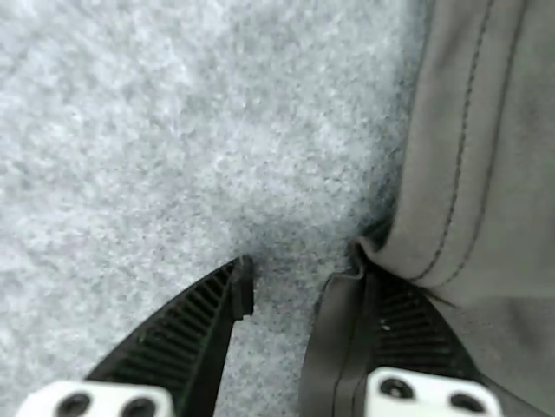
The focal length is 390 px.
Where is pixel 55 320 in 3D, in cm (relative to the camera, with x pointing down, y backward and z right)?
(3.3, -11.3, -6.1)

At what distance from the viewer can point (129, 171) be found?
0.098 metres

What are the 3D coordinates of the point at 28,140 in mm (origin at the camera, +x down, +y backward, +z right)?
(-15, -93, -56)

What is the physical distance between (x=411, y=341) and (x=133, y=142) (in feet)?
0.257

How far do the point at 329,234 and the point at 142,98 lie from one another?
5.9 cm

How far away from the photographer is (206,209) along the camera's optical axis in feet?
0.338

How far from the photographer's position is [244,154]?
0.320 feet

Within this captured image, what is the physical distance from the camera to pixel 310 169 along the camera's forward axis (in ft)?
0.330

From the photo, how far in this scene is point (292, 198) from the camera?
0.103 metres

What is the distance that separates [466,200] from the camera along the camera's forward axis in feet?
0.317

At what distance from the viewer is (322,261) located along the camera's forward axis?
112mm

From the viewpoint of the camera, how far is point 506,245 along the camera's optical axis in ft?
0.329

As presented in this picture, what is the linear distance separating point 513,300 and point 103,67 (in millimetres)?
119

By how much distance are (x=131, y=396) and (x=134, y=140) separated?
0.182 feet

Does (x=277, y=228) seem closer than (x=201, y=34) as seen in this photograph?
No

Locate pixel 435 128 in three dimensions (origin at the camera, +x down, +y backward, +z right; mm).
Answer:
(-18, -93, 39)

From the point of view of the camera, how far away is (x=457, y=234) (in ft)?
0.323

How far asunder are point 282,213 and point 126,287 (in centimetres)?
4.8

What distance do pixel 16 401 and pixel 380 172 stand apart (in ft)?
0.435
